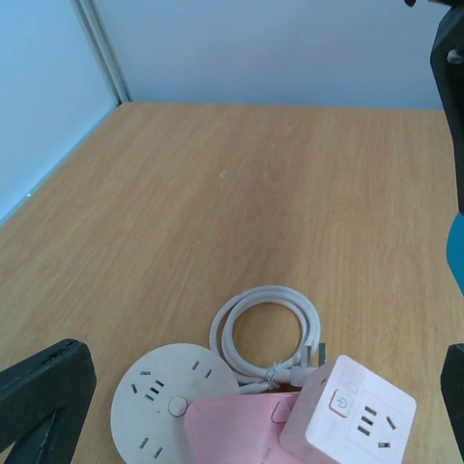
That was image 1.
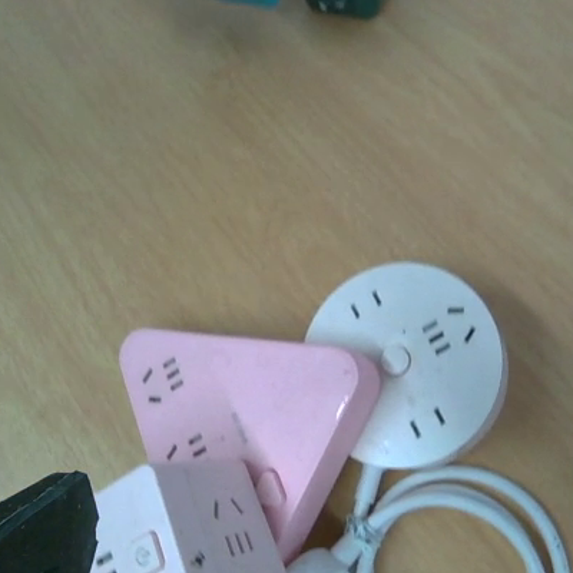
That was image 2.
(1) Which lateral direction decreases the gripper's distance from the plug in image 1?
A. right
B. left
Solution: A. right
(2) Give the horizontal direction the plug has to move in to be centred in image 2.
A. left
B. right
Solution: B. right
